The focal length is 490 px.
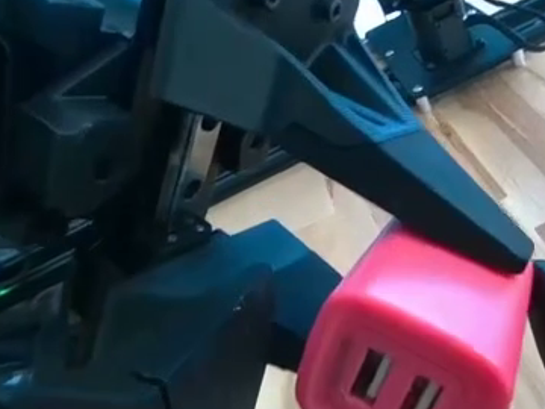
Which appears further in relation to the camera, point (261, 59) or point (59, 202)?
point (59, 202)

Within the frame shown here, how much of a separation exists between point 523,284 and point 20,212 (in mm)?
109

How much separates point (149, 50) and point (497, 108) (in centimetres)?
40.1

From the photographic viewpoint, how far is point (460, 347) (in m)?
0.07

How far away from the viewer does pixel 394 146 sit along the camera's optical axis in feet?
0.29

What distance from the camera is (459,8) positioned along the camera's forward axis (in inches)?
18.13

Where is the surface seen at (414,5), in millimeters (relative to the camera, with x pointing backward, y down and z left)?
(-457, -194, -137)

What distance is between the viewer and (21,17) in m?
0.10

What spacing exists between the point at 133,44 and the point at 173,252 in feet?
0.16

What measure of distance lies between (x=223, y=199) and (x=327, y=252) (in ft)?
0.60

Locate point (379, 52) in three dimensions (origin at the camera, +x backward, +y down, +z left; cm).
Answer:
(-58.1, -18.5, -13.0)

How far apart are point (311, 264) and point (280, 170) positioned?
40.9 cm

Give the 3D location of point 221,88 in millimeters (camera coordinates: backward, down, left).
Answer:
(-94, -22, 9)

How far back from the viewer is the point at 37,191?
0.374ft

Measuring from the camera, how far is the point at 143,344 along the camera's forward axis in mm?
72

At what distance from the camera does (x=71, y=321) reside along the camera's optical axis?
0.450 ft

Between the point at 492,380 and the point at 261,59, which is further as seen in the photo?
the point at 261,59

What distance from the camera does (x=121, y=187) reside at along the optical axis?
121 millimetres

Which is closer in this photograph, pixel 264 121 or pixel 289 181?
pixel 264 121

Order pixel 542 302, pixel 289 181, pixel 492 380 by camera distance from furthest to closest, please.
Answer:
pixel 289 181 > pixel 542 302 > pixel 492 380

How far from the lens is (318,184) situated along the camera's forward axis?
48.8 cm

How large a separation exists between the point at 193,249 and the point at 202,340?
61 millimetres

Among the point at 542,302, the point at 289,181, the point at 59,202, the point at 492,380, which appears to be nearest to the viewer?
the point at 492,380
